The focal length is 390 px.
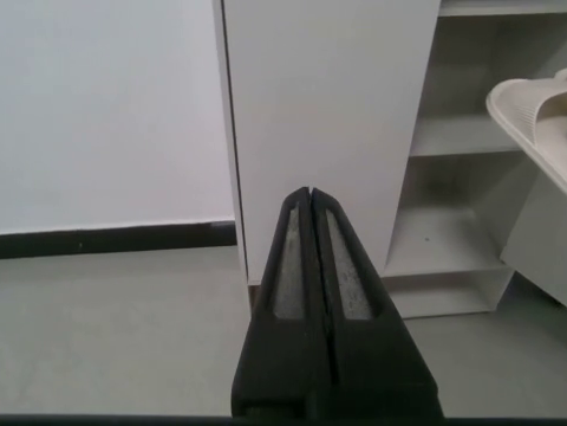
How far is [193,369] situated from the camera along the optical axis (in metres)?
0.60

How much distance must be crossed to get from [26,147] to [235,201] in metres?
0.42

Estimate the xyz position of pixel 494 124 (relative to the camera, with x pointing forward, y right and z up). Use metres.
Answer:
(0.590, 0.320, 0.134)

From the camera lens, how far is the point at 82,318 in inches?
26.30

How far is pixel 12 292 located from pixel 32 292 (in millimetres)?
38

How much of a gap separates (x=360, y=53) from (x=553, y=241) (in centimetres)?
38.2

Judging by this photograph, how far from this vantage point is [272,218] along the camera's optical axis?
1.654 feet

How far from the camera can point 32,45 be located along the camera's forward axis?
56.6 centimetres

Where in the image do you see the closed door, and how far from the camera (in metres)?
[327, 107], 0.423 metres

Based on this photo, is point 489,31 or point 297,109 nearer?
point 297,109

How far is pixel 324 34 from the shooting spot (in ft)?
1.24

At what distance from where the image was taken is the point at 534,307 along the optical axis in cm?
71.6

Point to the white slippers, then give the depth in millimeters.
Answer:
[565, 130], 335 millimeters

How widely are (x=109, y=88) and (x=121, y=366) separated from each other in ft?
1.45

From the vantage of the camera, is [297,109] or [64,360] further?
[64,360]

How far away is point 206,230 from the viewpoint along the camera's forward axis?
77.1 cm

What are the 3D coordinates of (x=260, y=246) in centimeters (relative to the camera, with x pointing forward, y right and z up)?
(53.1, -3.3, -4.6)

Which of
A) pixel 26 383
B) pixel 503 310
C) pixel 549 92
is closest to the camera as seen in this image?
pixel 549 92

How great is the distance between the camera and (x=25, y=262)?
0.76 meters
